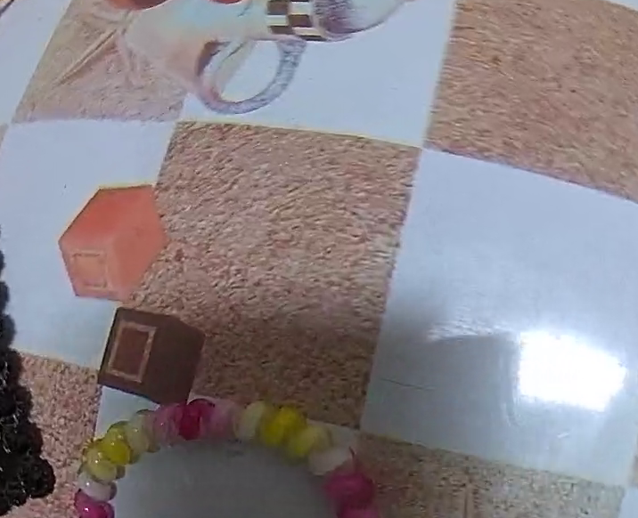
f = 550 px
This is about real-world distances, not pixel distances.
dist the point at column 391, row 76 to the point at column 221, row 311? 7 cm
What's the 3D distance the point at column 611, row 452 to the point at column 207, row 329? 10 cm
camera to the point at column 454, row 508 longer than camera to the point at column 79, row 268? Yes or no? no
